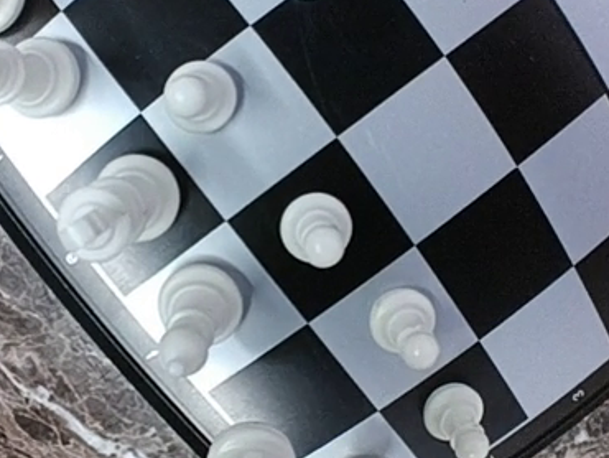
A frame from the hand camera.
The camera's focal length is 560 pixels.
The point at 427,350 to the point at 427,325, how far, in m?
0.014 m
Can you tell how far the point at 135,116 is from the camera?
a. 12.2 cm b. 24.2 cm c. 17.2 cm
a. 12.2 cm
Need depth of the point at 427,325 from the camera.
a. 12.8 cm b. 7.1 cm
a. 12.8 cm
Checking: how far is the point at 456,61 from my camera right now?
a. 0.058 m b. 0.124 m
b. 0.124 m
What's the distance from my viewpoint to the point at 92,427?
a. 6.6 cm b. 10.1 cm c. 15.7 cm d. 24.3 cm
c. 15.7 cm
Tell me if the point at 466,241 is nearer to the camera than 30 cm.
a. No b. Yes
b. Yes
